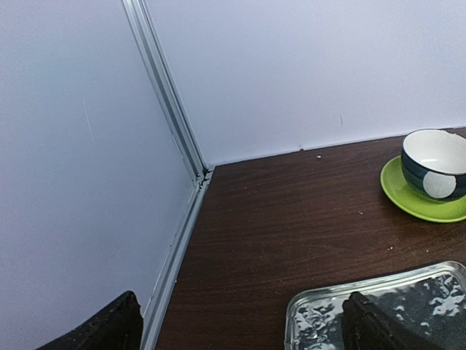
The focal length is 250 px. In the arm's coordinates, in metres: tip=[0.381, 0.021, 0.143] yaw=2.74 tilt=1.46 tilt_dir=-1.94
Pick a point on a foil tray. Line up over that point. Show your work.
Foil tray: at (424, 298)
Spot straight below the gripper: below the picture
Offset right in the picture ≈ 0.144 m
Offset up in the picture ≈ 0.035 m
Picture right, in the arm's axes = (cos(yaw), sin(yaw)) = (cos(2.74), sin(2.74)) = (-0.920, 0.391)
Picture up, in the arm's axes = (-sin(yaw), cos(yaw)) = (-0.391, -0.920)
Move = offset right * picture right + offset up * picture up = 0.144 * (-0.920, 0.391) + 0.035 * (-0.391, -0.920) = (-0.146, 0.024) m
Target = tip + move = (0.381, 0.021) + (-0.146, 0.024) = (0.235, 0.045) m
Length of the move = sqrt((-0.146)^2 + 0.024^2) = 0.148 m
Lined up already (within 0.02 m)? 0.148 >= 0.02, so no
